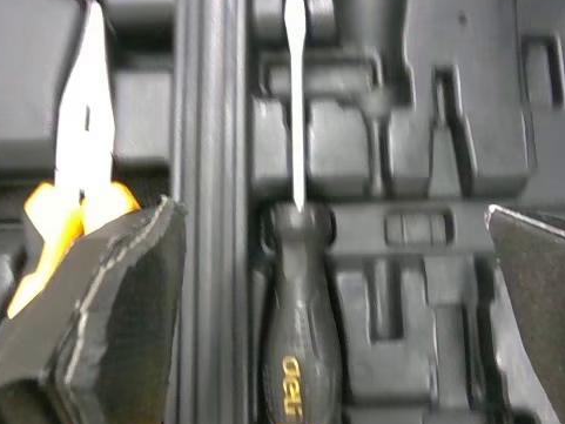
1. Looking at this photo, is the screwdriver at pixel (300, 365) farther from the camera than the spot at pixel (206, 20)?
No.
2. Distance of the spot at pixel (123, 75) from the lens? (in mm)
Approx. 159 mm.
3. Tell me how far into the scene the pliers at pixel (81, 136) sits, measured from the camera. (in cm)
Approx. 15.3 cm.
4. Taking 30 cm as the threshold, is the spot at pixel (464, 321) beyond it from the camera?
No.
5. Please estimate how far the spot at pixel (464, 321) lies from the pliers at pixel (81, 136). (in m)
Approx. 0.139 m.
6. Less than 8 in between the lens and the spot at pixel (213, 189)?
Yes.
